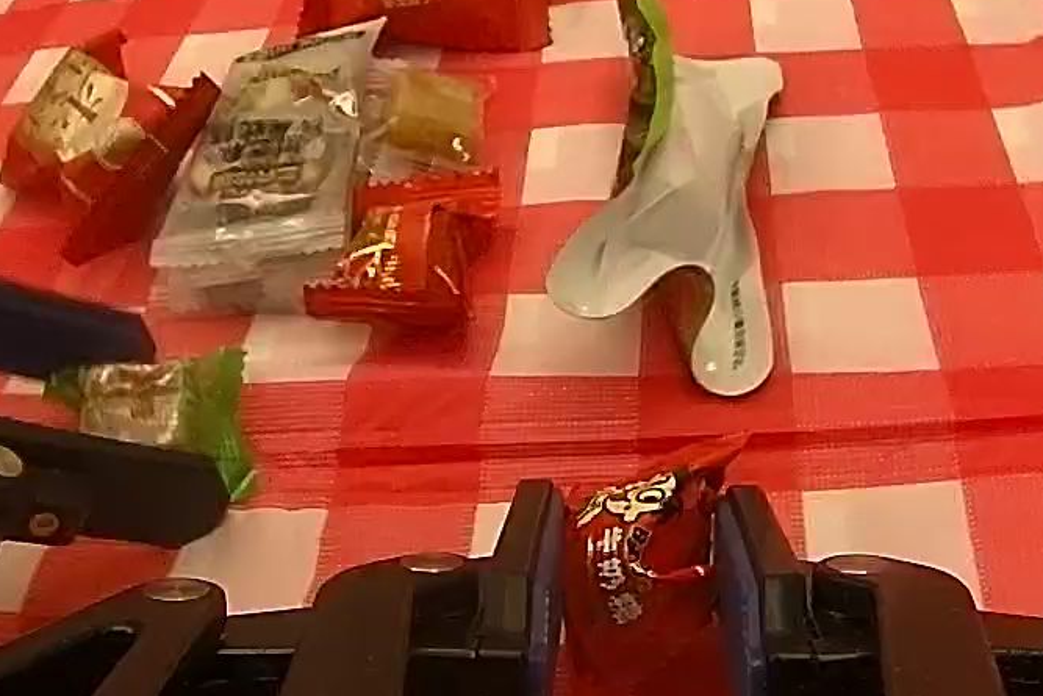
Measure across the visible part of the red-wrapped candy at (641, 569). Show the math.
Real size: about 2.6 cm
Opposite edges: (621, 681), (659, 469)
Apparent size = sqrt((659 - 621)^2 + (681 - 469)^2) = 215 px
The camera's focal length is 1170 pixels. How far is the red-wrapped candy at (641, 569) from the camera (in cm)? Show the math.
Depth = focal length * real size / apparent size = 1170 * 2.6 / 215 = 14.1 cm
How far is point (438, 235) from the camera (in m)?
0.231
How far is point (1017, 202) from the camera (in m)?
0.249
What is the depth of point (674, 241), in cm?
21.3
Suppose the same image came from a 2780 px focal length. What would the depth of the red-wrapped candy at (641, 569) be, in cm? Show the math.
Depth = focal length * real size / apparent size = 2780 * 2.6 / 215 = 33.6 cm
